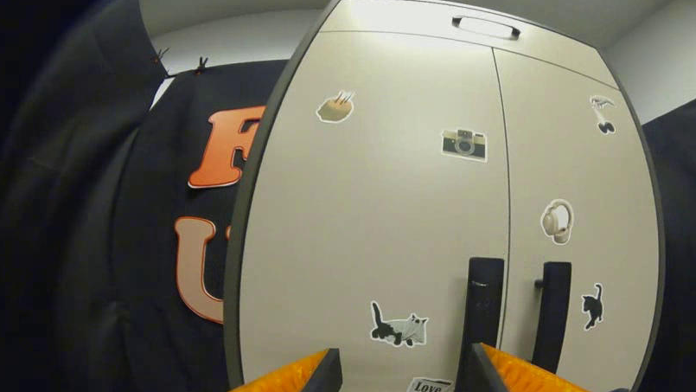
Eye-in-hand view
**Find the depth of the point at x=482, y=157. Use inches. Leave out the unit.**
9.6

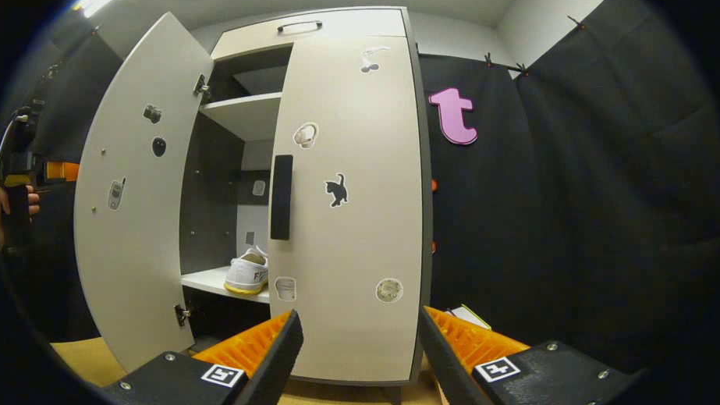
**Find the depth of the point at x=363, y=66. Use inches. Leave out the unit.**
16.7

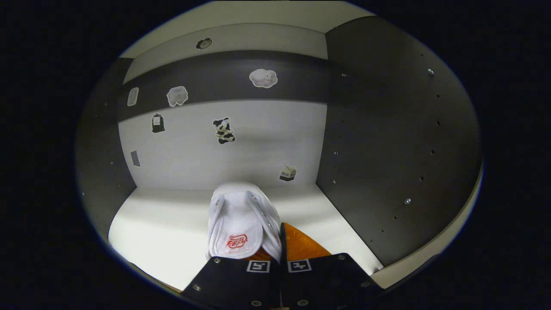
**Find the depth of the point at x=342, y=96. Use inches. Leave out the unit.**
8.1

